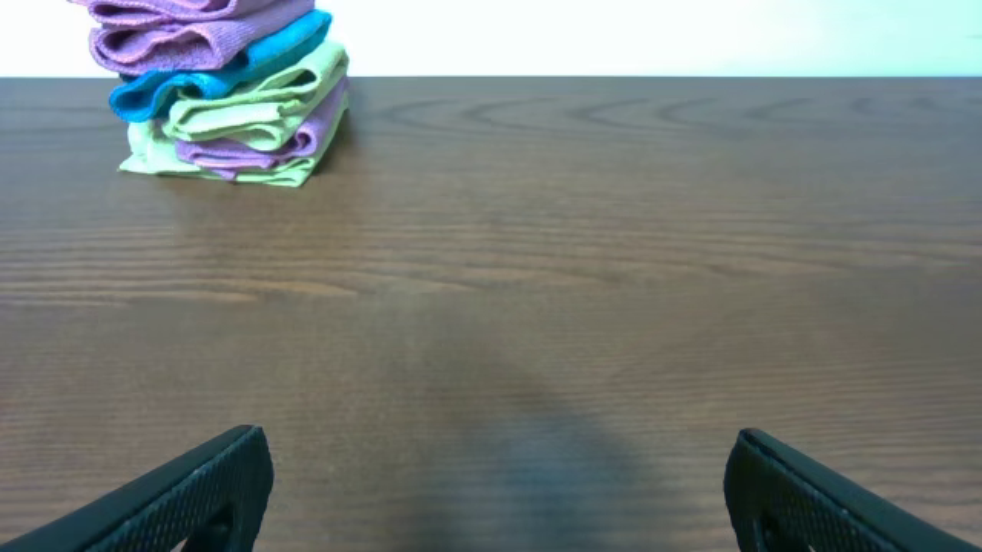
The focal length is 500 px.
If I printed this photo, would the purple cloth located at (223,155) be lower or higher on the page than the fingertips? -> The purple cloth located at (223,155) is higher in the photo.
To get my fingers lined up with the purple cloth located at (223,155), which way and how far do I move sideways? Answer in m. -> Should be 0.209 m to the left.
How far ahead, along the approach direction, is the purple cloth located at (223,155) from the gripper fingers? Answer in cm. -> 31.1 cm more.
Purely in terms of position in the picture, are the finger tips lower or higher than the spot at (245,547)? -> In the picture, the finger tips appear higher than the spot at (245,547).
